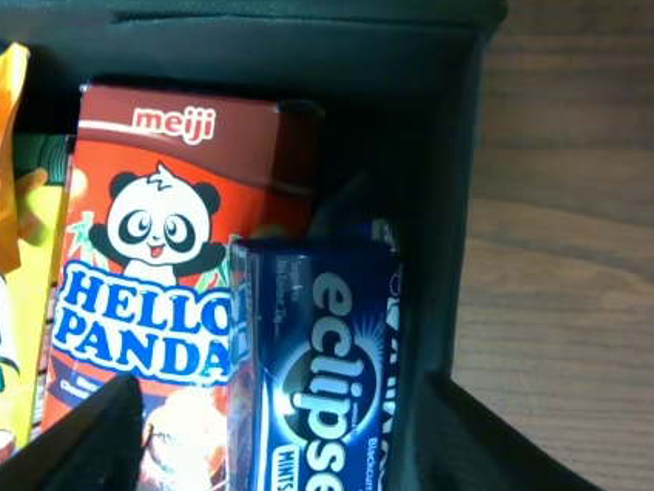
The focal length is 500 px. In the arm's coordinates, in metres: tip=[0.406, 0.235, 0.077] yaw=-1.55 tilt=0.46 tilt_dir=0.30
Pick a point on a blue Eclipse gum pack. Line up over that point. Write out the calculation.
Blue Eclipse gum pack: at (312, 391)
Spot straight below the gripper: (283, 379)
Offset right in the image ~ 0.006 m
Offset up in the image ~ -0.002 m
Image right, in the arm's axes = (cos(yaw), sin(yaw)) = (cos(-1.55), sin(-1.55)) = (0.021, -1.000)
Image up, in the arm's axes = (-sin(yaw), cos(yaw)) = (1.000, 0.021)
Move = offset right * image right + offset up * image up = 0.006 * (0.021, -1.000) + (-0.002) * (1.000, 0.021) = (-0.002, -0.006) m
New position = tip + move = (0.406, 0.235) + (-0.002, -0.006) = (0.404, 0.229) m
Length of the move = sqrt((-0.002)**2 + (-0.006)**2) = 0.006 m
Lined up already (within 0.02 m)? 0.006 < 0.02, so yes
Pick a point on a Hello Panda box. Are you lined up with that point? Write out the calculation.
Hello Panda box: at (192, 181)
Spot straight below the gripper: (283, 379)
Offset right in the image ~ -0.027 m
Offset up in the image ~ 0.049 m
Image right, in the arm's axes = (cos(yaw), sin(yaw)) = (cos(-1.55), sin(-1.55)) = (0.021, -1.000)
Image up, in the arm's axes = (-sin(yaw), cos(yaw)) = (1.000, 0.021)
Move = offset right * image right + offset up * image up = -0.027 * (0.021, -1.000) + 0.049 * (1.000, 0.021) = (0.048, 0.028) m
New position = tip + move = (0.406, 0.235) + (0.048, 0.028) = (0.454, 0.263) m
Length of the move = sqrt(0.048**2 + 0.028**2) = 0.056 m
Lined up (within 0.02 m)? 0.056 >= 0.02, so no
